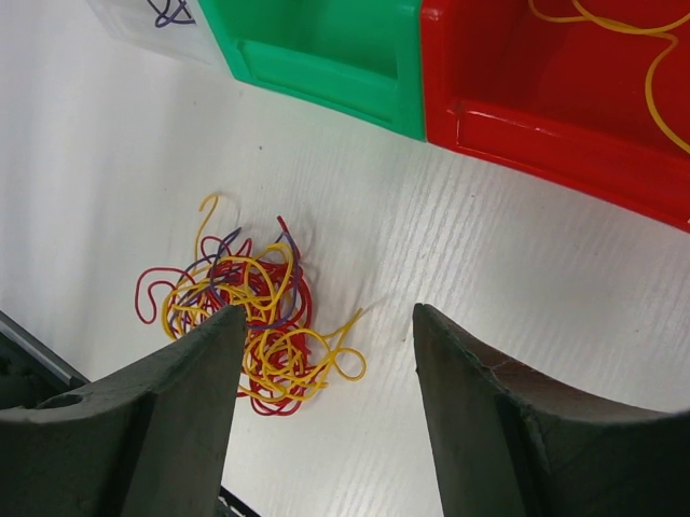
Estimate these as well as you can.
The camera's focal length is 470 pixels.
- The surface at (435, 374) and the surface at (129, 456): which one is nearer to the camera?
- The surface at (129, 456)
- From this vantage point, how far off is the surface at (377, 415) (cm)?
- 27.3 centimetres
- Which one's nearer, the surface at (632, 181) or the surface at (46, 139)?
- The surface at (632, 181)
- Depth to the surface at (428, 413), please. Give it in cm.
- 12.6 centimetres
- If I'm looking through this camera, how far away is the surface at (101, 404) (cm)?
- 7.1 centimetres
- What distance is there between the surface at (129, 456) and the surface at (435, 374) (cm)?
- 7.5 centimetres
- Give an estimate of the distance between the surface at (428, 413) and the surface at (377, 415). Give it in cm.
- 15.5 centimetres
